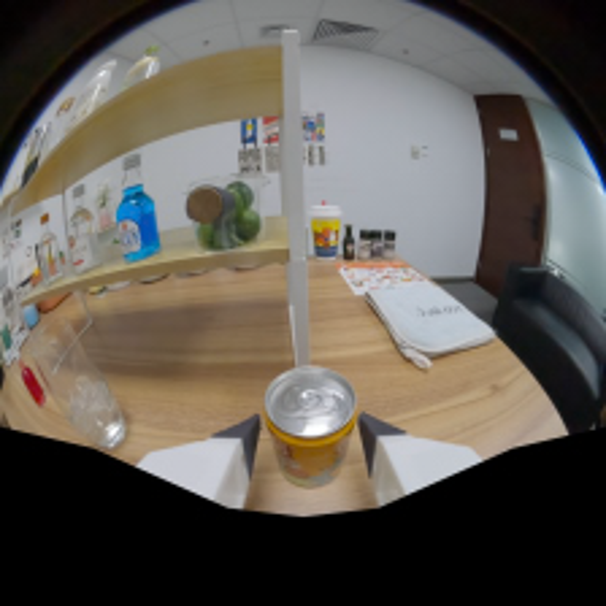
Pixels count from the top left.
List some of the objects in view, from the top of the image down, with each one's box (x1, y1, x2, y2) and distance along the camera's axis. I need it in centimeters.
blue liquid bottle: [116, 154, 160, 262]; 15.0 cm
clear container of limes: [187, 173, 271, 252]; 9.8 cm
spice jar: [357, 230, 371, 260]; 62.6 cm
spice jar: [371, 230, 384, 257]; 62.1 cm
white cloth bag: [365, 281, 495, 368]; 32.6 cm

